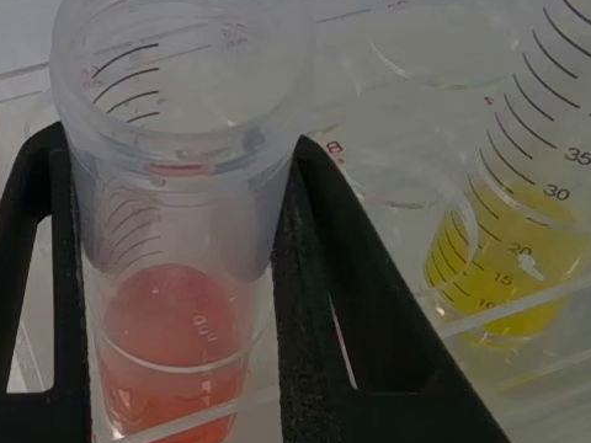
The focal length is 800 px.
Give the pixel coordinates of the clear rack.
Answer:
(565,353)

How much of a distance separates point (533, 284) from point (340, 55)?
12.1cm

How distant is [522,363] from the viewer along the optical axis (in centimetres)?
21.5

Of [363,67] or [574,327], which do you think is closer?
[574,327]

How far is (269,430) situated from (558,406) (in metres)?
0.072

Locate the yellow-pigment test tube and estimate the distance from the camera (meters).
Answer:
(534, 218), 0.164 meters

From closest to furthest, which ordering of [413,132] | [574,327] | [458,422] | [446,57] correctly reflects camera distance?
[458,422], [574,327], [413,132], [446,57]

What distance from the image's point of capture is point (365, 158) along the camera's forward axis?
9.78 inches

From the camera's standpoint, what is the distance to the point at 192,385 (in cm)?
13.6

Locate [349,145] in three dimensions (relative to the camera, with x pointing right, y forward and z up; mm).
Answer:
(15, 251, 23)

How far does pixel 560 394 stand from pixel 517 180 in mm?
73

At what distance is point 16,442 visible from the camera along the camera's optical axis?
72 millimetres

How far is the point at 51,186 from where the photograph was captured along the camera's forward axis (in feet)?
0.361

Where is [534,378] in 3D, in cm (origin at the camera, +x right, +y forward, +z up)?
(5.5, 21.3, -3.7)

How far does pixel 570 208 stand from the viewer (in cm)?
15.7

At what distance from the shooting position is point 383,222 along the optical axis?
0.771ft

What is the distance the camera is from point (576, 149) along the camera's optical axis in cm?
14.7

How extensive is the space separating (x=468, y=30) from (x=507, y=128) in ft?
0.456

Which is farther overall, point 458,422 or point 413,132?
point 413,132
